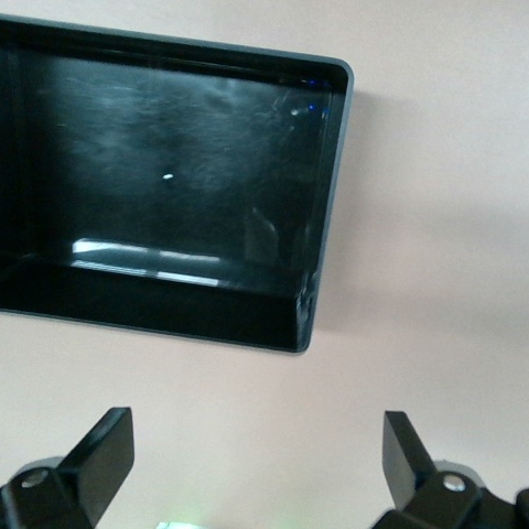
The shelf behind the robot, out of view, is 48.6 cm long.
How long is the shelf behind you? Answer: The shelf behind me is 48.6 cm long.
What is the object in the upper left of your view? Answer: An empty black tray.
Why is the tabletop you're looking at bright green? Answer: The tabletop isn't bright green; it's a pale, off-white colour.
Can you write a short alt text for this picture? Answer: A robot gripper's two dark fingers reach toward a glossy black container on a pale surface.
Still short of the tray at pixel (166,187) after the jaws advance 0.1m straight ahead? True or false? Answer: True
